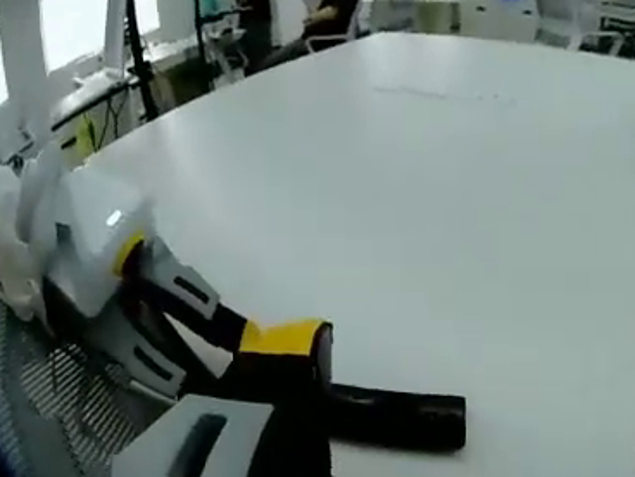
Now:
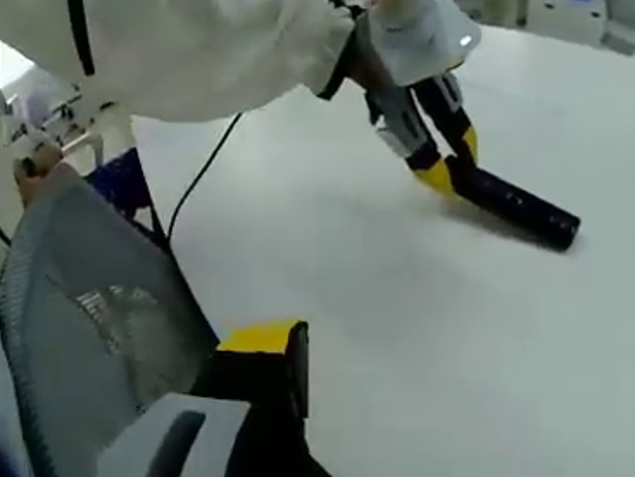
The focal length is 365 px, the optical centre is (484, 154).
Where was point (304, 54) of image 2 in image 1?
moved
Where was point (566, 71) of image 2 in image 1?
[501, 70]
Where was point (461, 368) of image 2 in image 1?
[431, 358]
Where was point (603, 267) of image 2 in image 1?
[552, 248]
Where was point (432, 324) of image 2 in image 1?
[397, 320]
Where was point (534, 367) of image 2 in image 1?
[499, 348]
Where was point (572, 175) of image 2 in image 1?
[513, 167]
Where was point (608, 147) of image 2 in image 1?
[546, 137]
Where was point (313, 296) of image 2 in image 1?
[282, 310]
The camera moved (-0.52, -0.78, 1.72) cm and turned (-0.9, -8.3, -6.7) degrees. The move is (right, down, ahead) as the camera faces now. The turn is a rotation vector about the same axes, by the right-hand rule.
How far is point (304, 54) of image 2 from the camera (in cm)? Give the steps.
Same point in image 1: it moved, so can't triangulate
Depth ≈ 24.2 cm
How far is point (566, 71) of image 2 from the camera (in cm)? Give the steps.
Same point in image 1: (501, 70)
Lens distortion: small
With the camera's turn undone = (501, 70) rotated by (0.9, 8.3, 6.7) degrees = (565, 68)
Parallax in y = 68 - 71 = -3 px, too small to triangulate
Depth ≈ 82.1 cm
